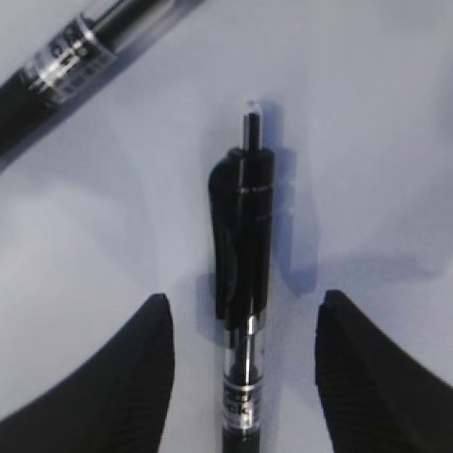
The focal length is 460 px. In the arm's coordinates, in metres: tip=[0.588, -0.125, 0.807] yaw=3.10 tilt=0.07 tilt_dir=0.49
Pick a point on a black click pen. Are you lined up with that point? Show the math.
Black click pen: at (90, 42)
Where the gripper would land: (242, 306)
Offset right in the image ≈ -0.033 m
Offset up in the image ≈ 0.065 m
Image right, in the arm's axes = (cos(yaw), sin(yaw)) = (cos(3.10), sin(3.10)) = (-0.999, 0.042)
Image up, in the arm's axes = (-sin(yaw), cos(yaw)) = (-0.042, -0.999)
Move = offset right × image right + offset up × image up = -0.033 × (-0.999, 0.042) + 0.065 × (-0.042, -0.999) = (0.030, -0.066) m
Goal = tip + move = (0.588, -0.125) + (0.030, -0.066) = (0.618, -0.191) m
Length of the move = √(0.030² + (-0.066)²) = 0.072 m
Lined up (within 0.02 m)? 0.072 ≥ 0.02, so no
